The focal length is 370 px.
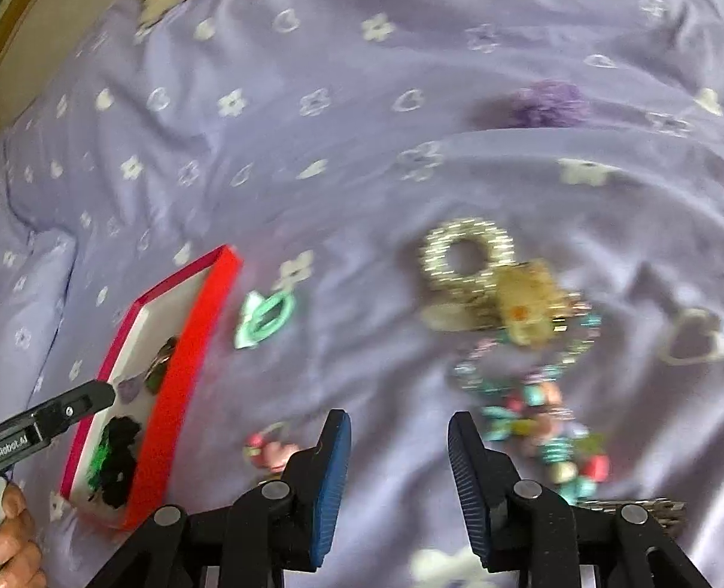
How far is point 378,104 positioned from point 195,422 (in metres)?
0.401

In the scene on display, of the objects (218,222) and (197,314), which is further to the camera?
(218,222)

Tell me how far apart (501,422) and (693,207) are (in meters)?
0.174

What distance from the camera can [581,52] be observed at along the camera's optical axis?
0.320m

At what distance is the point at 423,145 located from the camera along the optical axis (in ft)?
1.013

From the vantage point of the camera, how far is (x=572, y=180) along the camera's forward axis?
0.211m

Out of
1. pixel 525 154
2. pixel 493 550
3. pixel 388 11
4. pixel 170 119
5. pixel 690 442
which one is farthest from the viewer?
pixel 170 119

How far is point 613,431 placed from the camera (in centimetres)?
12.0

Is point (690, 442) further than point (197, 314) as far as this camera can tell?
No

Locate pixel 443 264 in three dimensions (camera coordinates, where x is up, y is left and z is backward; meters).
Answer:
(0.019, -0.051, -0.228)

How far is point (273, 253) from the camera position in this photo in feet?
1.135

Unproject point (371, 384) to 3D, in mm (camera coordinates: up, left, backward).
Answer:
(-50, -5, -202)

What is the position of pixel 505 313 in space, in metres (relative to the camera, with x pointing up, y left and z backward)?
(-0.008, -0.067, -0.164)

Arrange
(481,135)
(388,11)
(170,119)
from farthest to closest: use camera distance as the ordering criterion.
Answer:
(170,119) > (388,11) > (481,135)

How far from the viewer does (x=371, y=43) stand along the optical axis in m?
0.422

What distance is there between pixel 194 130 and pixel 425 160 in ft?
1.373

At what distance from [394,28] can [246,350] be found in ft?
1.437

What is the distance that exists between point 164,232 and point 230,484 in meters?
0.478

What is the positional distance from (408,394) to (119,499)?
25.8cm

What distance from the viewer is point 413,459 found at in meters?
0.158

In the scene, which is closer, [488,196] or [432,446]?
[432,446]

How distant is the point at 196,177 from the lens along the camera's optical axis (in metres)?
0.543

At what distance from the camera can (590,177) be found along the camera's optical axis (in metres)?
0.204
